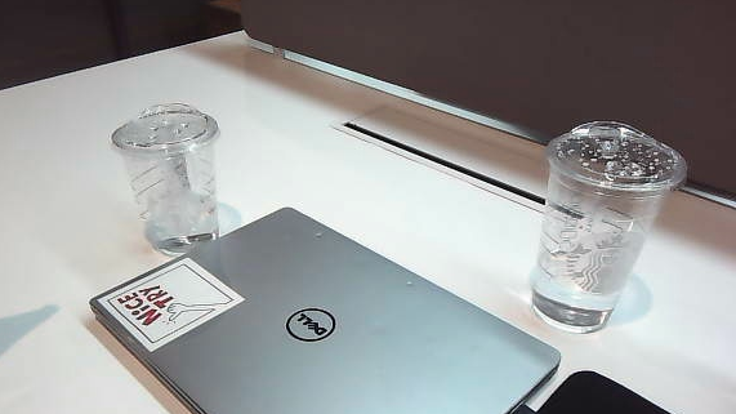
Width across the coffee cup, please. about 80 millimeters
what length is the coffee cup about 133 millimeters
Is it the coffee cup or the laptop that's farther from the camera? the coffee cup
